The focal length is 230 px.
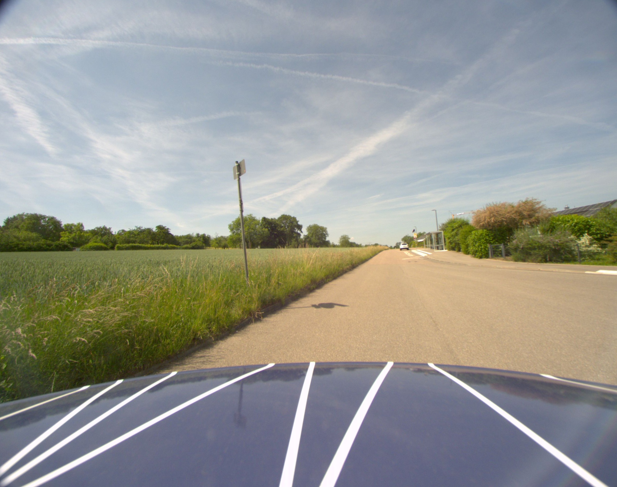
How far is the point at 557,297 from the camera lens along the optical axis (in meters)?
6.65

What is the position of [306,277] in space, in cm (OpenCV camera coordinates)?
(-7, 123, 819)

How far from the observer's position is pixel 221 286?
16.9 feet

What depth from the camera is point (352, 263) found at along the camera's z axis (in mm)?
16235

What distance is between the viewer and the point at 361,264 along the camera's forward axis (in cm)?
2002

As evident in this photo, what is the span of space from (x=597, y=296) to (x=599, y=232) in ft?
50.6

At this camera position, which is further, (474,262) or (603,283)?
(474,262)

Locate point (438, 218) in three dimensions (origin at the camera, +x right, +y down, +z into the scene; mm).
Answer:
(19839, -3774, 34907)

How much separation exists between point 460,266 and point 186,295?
1765 cm

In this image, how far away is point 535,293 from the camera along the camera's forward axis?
24.1 feet

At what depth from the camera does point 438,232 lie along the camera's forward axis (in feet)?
101

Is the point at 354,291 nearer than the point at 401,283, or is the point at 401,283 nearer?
the point at 354,291

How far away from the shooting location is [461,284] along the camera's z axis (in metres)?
9.04

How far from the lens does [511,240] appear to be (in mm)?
17964

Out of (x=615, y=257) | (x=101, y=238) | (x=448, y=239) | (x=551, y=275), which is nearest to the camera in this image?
(x=551, y=275)

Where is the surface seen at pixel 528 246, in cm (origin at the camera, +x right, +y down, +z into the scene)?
(1452, 18, 1491)

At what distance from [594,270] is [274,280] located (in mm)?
16512

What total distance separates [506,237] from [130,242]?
3543 inches

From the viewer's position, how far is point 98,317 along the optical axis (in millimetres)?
2723

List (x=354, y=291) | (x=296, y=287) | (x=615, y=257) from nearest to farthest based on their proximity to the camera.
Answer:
(x=296, y=287), (x=354, y=291), (x=615, y=257)

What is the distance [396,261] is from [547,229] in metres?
10.6

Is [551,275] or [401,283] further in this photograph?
[551,275]

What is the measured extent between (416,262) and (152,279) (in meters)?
19.5
